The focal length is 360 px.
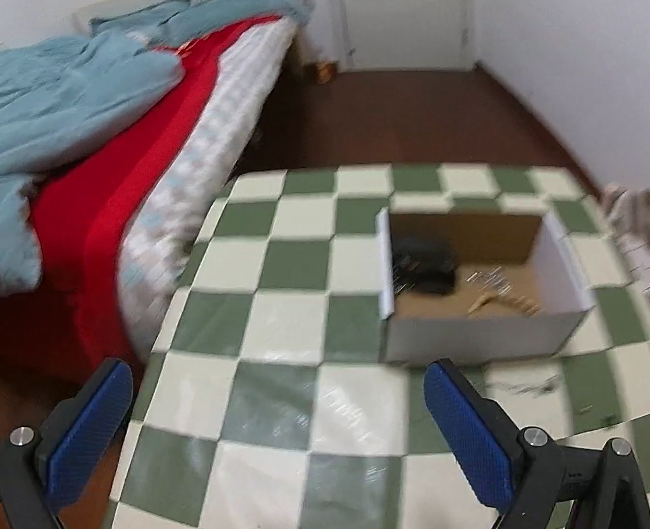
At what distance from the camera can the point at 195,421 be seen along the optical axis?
0.267m

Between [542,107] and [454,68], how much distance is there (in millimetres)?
913

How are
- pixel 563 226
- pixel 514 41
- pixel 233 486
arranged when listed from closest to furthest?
pixel 233 486
pixel 563 226
pixel 514 41

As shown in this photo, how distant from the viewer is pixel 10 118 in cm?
44.9

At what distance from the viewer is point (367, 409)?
0.268 metres

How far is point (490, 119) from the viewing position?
149.6 centimetres

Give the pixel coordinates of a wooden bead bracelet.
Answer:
(505, 305)

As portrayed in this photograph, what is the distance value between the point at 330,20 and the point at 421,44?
1.941ft

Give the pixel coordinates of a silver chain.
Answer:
[491, 276]

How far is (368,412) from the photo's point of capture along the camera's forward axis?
26.6 centimetres

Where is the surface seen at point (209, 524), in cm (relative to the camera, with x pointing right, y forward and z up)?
(-7.9, 20.5, -19.8)

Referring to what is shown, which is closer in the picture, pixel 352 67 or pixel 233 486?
pixel 233 486

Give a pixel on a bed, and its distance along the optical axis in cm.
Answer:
(134, 141), 55.0 cm

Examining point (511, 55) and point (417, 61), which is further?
point (417, 61)

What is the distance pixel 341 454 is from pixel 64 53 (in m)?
1.374

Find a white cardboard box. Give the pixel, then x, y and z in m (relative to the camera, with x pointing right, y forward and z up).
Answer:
[476,339], at (0.121, 0.258, -0.058)

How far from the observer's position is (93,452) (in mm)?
68

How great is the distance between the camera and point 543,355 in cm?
27.7

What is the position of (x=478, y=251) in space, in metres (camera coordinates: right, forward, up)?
(0.159, 0.345, 0.012)

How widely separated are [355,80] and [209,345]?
80.11 inches

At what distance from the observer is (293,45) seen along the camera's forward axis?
74.79 inches
